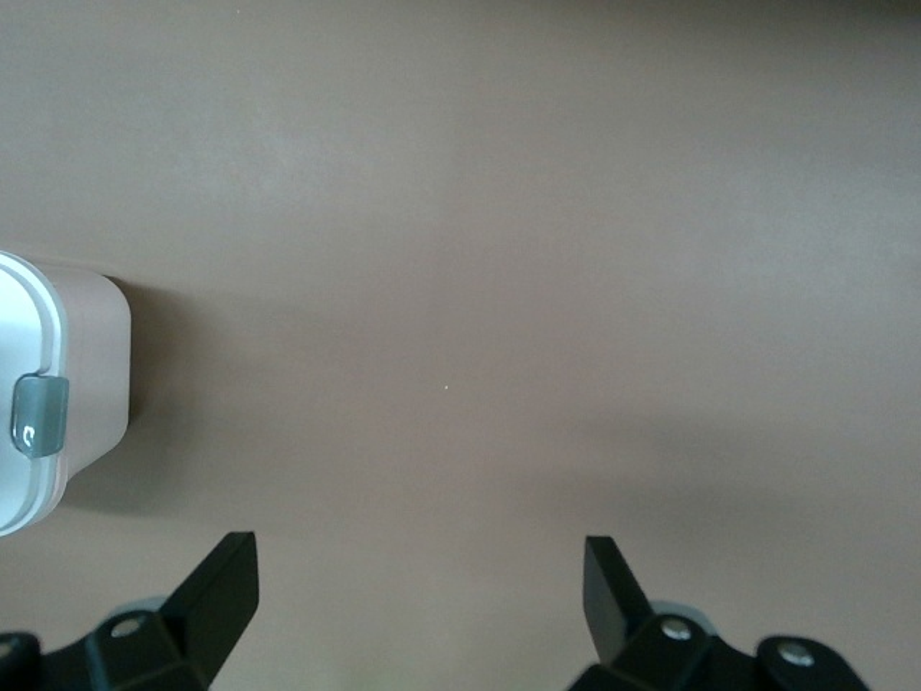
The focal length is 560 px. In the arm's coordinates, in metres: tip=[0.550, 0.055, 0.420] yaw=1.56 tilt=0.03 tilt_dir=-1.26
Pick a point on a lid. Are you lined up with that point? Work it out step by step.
Lid: at (33, 323)
Going straight down, the gripper lands at: (461, 355)
Gap right in the image ≈ -0.328 m
Gap up in the image ≈ 0.049 m
Image right, in the arm's axes = (cos(yaw), sin(yaw)) = (cos(1.56), sin(1.56)) = (0.011, 1.000)
Image up, in the arm's axes = (-sin(yaw), cos(yaw)) = (-1.000, 0.011)
Move = gap right · image right + gap up · image up = -0.328 · (0.011, 1.000) + 0.049 · (-1.000, 0.011) = (-0.053, -0.327) m
New position = tip + move = (0.550, 0.055) + (-0.053, -0.327) = (0.497, -0.272) m
Length of the move = √((-0.053)² + (-0.327)²) = 0.331 m
Lined up (within 0.02 m)? 0.331 ≥ 0.02, so no
